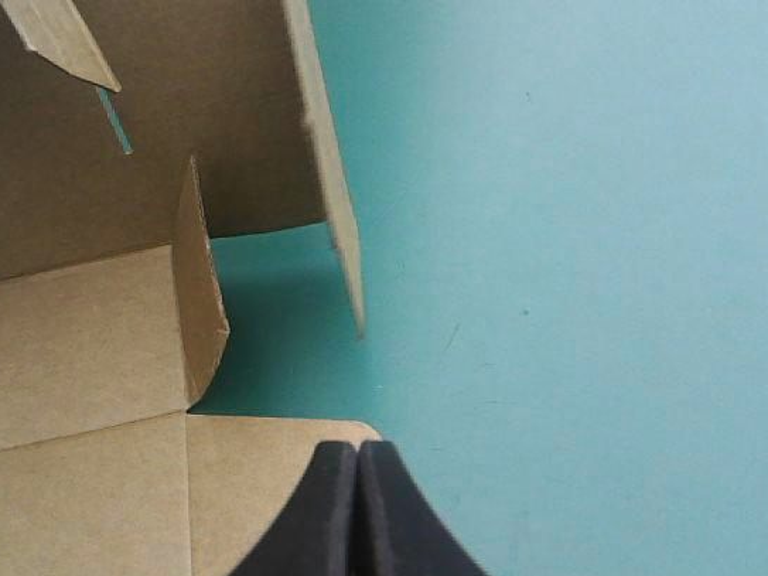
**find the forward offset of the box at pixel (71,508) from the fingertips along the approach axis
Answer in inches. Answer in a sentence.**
To be level with the box at pixel (71,508), the gripper must still advance 6.8 inches.

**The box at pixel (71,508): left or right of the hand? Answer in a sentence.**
Relative to the gripper, the box at pixel (71,508) is on the left.

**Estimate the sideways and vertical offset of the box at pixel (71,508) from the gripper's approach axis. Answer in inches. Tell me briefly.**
Move 5.2 inches left and 5.2 inches down.

